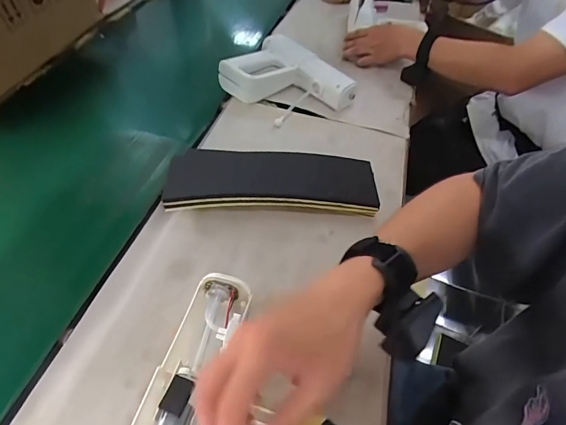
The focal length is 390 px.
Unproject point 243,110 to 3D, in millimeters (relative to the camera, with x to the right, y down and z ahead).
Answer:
(-74, -190, 725)

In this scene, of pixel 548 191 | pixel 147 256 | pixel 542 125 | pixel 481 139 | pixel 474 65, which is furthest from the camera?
pixel 481 139

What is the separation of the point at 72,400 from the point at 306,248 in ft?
1.018

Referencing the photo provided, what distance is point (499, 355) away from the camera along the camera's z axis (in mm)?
407

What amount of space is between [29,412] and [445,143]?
100.7 centimetres

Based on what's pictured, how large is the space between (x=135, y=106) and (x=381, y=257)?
4.863ft

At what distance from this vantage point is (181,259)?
49.7cm

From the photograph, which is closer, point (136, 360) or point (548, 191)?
point (548, 191)

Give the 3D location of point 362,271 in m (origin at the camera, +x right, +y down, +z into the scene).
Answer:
(0.064, 0.048, 0.314)

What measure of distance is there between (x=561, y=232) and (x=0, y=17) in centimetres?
82.4

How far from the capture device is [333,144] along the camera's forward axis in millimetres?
717

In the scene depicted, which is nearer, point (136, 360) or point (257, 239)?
point (136, 360)

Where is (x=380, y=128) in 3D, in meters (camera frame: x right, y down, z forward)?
(0.178, -0.153, 0.714)

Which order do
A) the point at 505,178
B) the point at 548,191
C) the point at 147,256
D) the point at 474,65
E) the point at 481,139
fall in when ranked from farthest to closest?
the point at 481,139, the point at 474,65, the point at 147,256, the point at 505,178, the point at 548,191

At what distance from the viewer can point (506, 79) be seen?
70.2cm

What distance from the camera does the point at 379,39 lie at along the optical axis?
818 mm

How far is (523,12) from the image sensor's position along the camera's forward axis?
2.964 feet

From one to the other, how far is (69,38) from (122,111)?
2.517 ft

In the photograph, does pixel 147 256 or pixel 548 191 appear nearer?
pixel 548 191

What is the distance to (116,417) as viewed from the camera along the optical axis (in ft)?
1.225

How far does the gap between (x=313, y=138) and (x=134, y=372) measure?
0.482m

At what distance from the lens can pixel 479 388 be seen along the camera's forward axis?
0.416 meters

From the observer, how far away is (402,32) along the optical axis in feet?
2.725
